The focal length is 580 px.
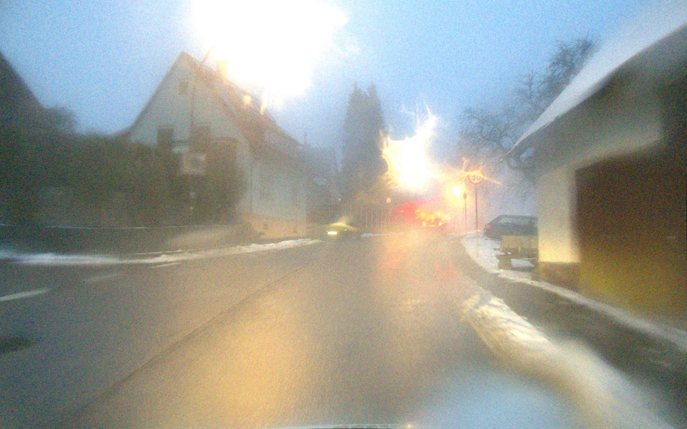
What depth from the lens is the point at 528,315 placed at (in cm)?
848

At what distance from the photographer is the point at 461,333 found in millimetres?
7629

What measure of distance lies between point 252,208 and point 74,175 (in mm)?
14297

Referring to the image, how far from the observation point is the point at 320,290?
11.6 m

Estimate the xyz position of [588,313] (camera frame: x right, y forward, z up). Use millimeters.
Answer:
(3598, 8694, -1467)

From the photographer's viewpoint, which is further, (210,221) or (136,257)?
(210,221)

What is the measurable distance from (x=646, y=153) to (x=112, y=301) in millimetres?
8796

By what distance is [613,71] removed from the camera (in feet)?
28.9

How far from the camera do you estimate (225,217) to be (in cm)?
2682

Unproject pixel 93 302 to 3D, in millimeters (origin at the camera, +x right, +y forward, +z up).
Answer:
(-4283, 9664, -1463)

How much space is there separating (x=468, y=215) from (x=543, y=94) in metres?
10.2

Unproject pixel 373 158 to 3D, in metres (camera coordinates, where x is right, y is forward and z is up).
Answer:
(2.55, 61.46, 5.32)

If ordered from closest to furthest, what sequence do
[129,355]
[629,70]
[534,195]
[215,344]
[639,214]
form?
1. [129,355]
2. [215,344]
3. [629,70]
4. [639,214]
5. [534,195]

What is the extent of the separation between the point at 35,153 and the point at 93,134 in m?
1.74

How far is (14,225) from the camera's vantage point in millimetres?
16936

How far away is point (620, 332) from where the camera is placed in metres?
7.31

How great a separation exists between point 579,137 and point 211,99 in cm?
2542

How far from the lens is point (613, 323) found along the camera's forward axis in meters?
7.91

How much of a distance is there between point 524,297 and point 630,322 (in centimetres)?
260

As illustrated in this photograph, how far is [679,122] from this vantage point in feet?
24.6

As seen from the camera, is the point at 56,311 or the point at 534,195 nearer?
the point at 56,311

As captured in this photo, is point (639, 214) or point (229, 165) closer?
point (639, 214)

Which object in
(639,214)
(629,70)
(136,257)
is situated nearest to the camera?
(629,70)
